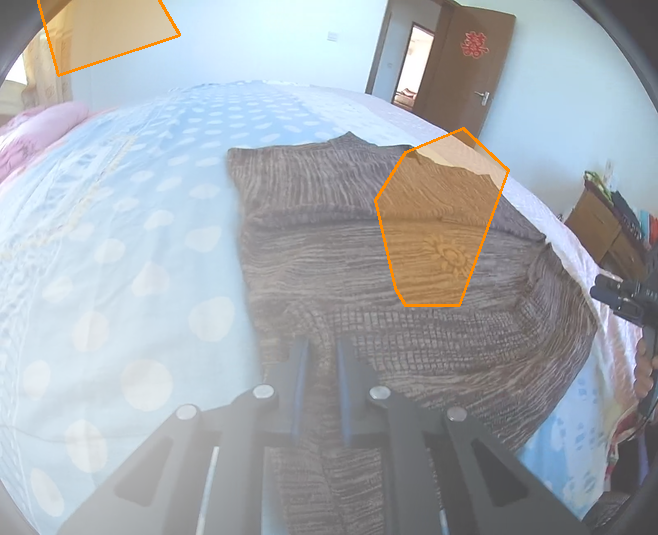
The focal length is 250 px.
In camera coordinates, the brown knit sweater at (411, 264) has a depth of 6.9 inches.
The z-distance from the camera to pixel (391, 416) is 2.5 inches.
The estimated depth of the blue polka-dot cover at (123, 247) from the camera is 5.8 inches.
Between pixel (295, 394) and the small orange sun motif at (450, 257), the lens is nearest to pixel (295, 394).
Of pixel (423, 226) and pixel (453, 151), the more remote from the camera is pixel (453, 151).
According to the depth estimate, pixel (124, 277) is 5.2 inches from the camera.
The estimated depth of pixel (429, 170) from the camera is 12.6 inches.
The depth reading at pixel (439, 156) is 16.9 inches.
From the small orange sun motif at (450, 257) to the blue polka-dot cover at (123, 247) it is 10.3 inches.
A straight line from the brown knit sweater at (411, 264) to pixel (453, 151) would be 20.7 inches long.
